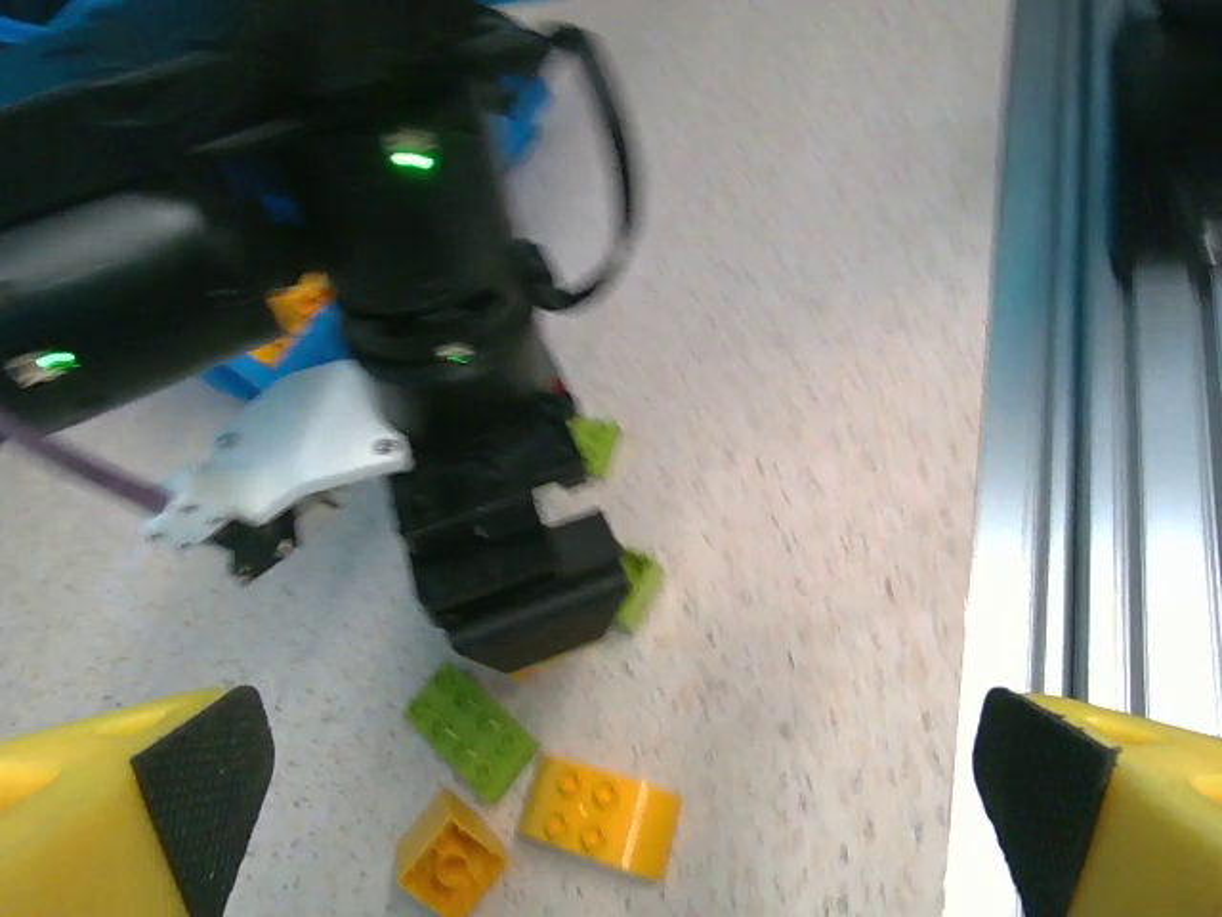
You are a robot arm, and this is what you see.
The longest visible dimension of the orange brick @ (600, 816) is 6.1 cm.
The distance between the lens and the green brick @ (472, 730) is 32.9 cm.
